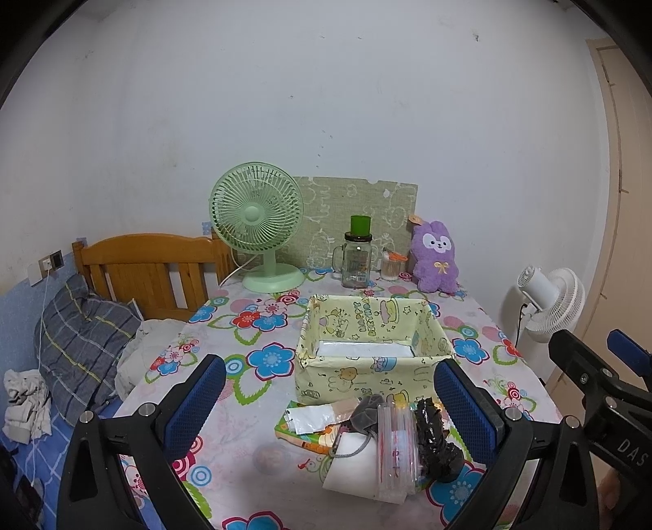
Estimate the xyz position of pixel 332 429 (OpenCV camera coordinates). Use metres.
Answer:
(0.004, 0.170, 0.262)

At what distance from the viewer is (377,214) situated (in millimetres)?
735

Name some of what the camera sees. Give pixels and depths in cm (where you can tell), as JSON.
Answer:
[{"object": "crinkled black bag", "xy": [436, 442], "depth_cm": 21.2}, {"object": "fabric box", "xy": [373, 352]}]

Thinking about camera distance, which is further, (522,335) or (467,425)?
(522,335)

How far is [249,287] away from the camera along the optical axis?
0.657m

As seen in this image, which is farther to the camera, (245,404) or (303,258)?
(303,258)

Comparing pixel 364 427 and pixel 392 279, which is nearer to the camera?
pixel 364 427

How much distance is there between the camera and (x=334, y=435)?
254 mm

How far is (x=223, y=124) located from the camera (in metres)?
0.622

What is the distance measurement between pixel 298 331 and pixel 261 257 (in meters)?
0.398

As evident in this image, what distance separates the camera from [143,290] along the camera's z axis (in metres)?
0.836

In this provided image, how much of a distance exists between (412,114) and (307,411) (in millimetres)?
790

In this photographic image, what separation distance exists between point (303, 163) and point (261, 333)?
1.646ft

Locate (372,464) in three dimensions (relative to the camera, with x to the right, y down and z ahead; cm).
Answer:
(4.6, 18.7, 21.1)

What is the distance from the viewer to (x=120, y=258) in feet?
2.559

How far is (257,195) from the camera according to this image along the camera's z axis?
1.634ft

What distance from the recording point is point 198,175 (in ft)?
2.260

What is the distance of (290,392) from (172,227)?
74.8 centimetres
